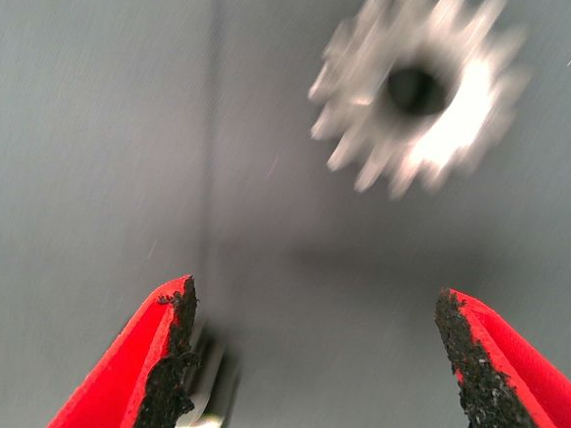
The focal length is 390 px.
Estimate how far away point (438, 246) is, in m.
0.122
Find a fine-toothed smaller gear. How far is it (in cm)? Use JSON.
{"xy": [417, 88], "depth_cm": 8.4}
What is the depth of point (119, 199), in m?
0.128
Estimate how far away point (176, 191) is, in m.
0.125
